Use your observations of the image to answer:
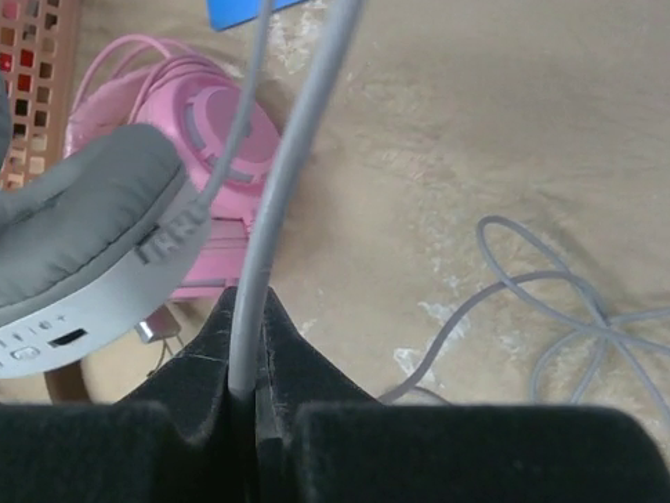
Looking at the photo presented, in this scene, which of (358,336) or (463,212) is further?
(358,336)

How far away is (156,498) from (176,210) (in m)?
0.136

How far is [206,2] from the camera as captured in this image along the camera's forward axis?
0.438 metres

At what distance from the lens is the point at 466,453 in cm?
3.4

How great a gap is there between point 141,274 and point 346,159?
0.265 m

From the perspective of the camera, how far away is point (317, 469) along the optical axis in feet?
0.111

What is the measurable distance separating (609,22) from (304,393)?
1.082 ft

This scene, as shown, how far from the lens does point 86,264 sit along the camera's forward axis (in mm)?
149

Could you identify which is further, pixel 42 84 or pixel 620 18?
pixel 42 84

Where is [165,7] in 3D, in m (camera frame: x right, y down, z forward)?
(-0.135, -0.195, 0.459)

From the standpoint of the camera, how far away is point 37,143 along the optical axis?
496mm

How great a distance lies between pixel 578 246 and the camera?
13.98 inches

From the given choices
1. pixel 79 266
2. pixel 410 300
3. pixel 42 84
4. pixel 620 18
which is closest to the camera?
pixel 79 266

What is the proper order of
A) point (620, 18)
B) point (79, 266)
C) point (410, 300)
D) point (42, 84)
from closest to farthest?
1. point (79, 266)
2. point (620, 18)
3. point (410, 300)
4. point (42, 84)

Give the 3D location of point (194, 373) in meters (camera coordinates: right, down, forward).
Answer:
(-0.021, 0.018, 0.088)

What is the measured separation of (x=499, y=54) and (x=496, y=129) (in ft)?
0.143

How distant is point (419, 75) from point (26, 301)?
294 mm

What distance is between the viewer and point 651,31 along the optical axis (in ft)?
1.089

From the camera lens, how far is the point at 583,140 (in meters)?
0.349

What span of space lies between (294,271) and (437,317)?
0.104 m

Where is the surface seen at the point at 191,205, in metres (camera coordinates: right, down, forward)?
(-0.041, -0.013, 0.169)

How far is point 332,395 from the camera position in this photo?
8.0 cm
